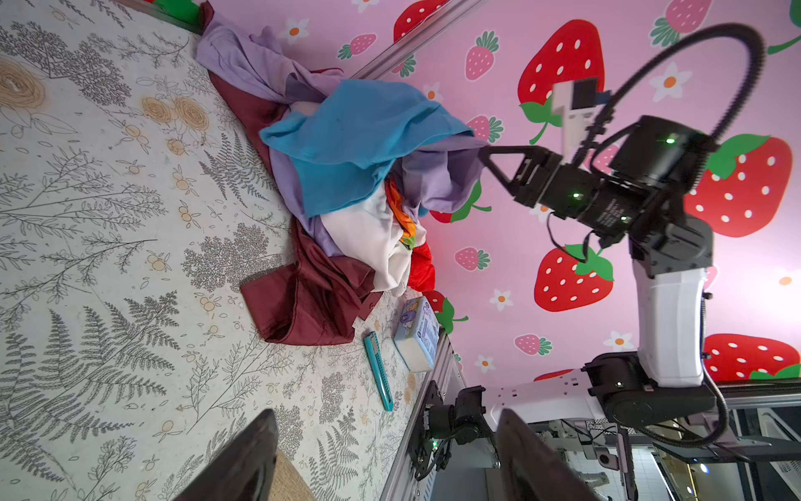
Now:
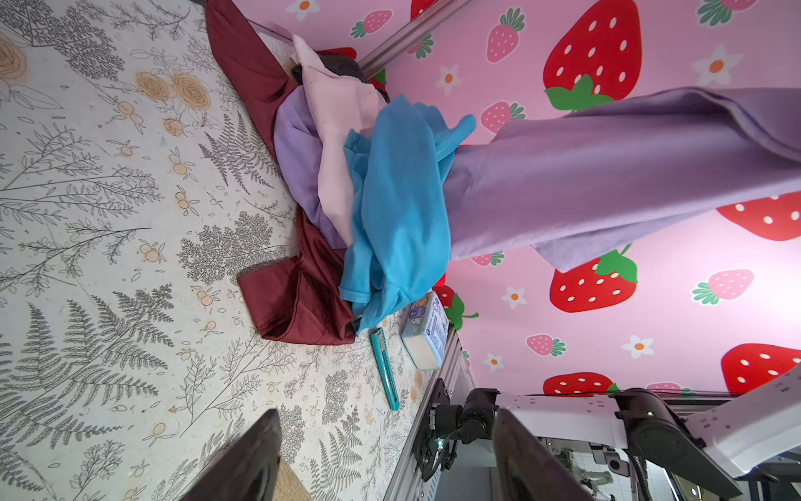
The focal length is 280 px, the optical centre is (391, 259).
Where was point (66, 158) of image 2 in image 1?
[81, 177]
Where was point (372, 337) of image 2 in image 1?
[365, 340]
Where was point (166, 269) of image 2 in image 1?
[171, 277]
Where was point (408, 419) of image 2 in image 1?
[403, 420]
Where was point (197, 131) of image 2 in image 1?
[197, 150]
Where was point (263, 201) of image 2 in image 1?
[259, 213]
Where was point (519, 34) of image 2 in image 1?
[494, 55]
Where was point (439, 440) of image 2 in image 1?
[434, 440]
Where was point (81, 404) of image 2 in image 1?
[97, 402]
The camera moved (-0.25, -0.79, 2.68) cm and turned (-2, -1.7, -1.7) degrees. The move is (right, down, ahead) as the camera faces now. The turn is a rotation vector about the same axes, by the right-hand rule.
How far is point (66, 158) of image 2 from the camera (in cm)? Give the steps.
In image 1: (81, 177)
Lens distortion: small
Without the rotation = (81, 177) rotated by (2, 1.7, 1.7) degrees = (98, 160)
Shift in x = 98 − 66 = 32 px
Pixels from centre = 98 − 391 = -293 px
Depth = (focal length × move right − pixels from centre × move ahead) ÷ shift = (280 × (-0.25) − (-293) × 2.68) ÷ 32 = (-70 − (-785.24)) ÷ 32 = 715.24 ÷ 32 = 22.4 cm
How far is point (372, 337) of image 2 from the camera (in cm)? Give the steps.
In image 1: (365, 340)
Lens distortion: small
Without the rotation = (365, 340) rotated by (2, 1.7, 1.7) degrees = (371, 329)
Shift in y = 329 − 337 = -8 px, too small to triangulate
Estimated depth ≈ 50.8 cm
